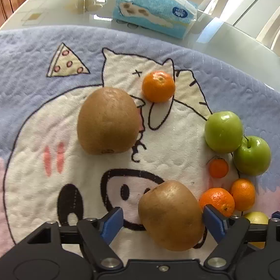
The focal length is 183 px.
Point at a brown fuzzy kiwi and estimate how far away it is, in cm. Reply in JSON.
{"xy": [171, 215], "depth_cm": 14.1}
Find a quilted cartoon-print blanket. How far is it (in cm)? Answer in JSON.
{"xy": [28, 80], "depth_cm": 15.4}
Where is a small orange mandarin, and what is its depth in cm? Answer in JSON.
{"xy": [159, 86], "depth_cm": 18.1}
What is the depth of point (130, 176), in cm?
17.9
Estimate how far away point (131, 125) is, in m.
0.150
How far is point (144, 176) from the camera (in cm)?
18.4
